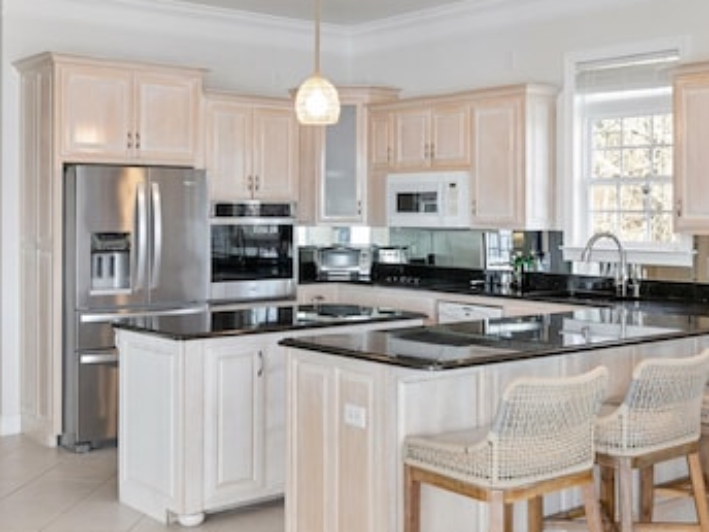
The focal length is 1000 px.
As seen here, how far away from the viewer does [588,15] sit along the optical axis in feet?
20.3

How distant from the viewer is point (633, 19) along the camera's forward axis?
5.93 m

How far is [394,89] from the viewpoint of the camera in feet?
24.4

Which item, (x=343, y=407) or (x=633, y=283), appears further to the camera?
(x=633, y=283)

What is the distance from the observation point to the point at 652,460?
3.61 meters

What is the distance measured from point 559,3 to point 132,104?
2.78m

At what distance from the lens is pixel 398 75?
7.56 meters

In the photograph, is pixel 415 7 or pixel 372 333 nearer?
pixel 372 333

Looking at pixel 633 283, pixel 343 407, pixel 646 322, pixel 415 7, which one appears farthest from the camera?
pixel 415 7

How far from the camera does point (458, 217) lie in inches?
264

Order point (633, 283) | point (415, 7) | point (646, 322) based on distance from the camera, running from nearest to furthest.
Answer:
1. point (646, 322)
2. point (633, 283)
3. point (415, 7)

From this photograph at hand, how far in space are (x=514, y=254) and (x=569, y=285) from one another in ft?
1.64

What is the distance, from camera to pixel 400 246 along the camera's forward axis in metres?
7.62

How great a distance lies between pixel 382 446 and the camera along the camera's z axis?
3.43 metres

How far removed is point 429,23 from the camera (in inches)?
286

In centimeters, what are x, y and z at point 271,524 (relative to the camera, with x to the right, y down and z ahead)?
(-38, 117, 459)

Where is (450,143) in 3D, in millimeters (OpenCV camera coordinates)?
(649, -832, 6735)

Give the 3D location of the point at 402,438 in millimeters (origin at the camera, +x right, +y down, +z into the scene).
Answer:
(164, 580, 3398)

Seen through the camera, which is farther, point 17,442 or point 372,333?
point 17,442

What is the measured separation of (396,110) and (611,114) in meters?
1.63

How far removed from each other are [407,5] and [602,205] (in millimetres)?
2012

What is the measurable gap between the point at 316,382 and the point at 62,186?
2.88m

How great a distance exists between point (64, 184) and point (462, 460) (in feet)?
11.9
